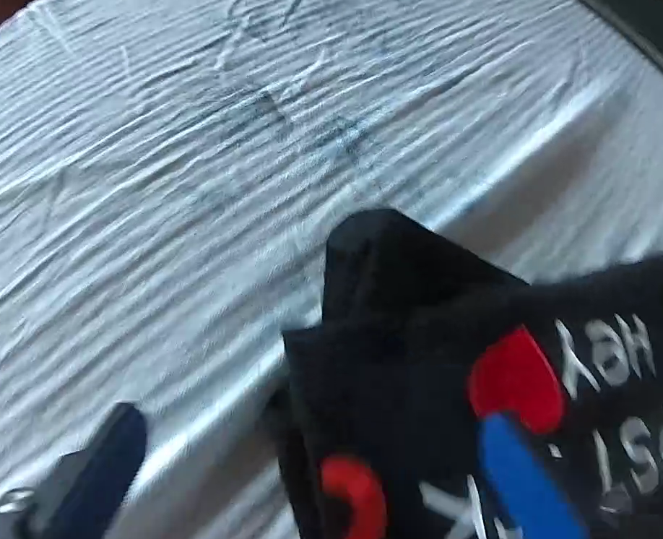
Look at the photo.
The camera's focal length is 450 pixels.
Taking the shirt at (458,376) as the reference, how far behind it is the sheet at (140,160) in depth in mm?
The sheet at (140,160) is farther by 37 millimetres.
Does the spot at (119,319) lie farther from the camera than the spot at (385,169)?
no
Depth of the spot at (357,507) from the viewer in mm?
Depth: 131 millimetres.
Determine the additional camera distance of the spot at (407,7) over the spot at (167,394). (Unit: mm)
Something like 129 millimetres.
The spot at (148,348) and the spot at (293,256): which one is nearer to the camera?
I'd say the spot at (148,348).
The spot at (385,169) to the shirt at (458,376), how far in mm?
My estimate is 104 millimetres.
